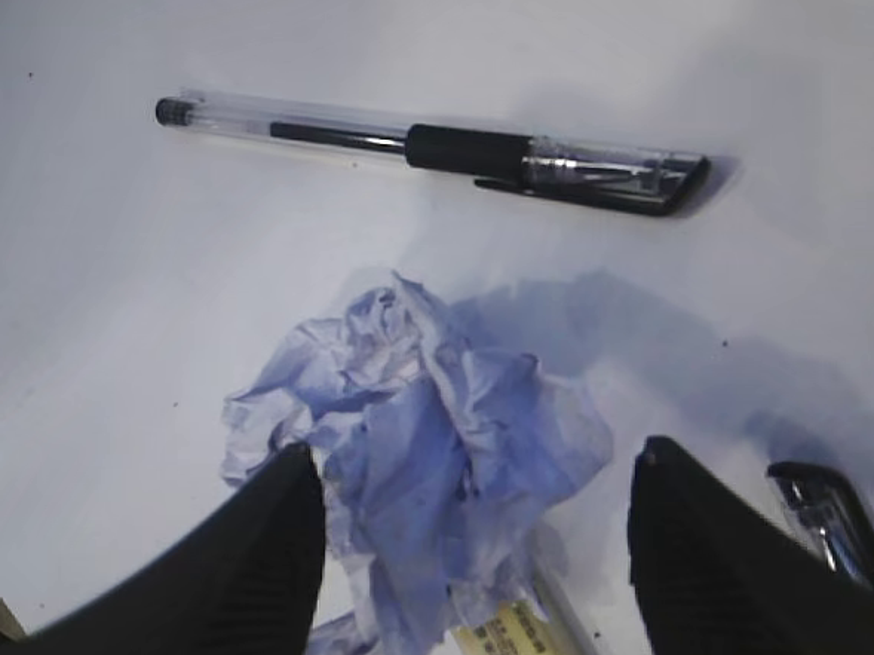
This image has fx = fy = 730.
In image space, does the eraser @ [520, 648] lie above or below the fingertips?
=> Below.
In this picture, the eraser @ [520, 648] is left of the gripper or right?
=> Right.
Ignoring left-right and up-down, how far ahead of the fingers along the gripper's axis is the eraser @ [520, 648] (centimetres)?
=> 1.5 centimetres.
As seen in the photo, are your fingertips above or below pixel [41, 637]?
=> Above.
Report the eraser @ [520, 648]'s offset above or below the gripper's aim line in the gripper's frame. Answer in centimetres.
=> Down by 6.1 centimetres.
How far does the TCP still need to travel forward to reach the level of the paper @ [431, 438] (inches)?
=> 0.4 inches.
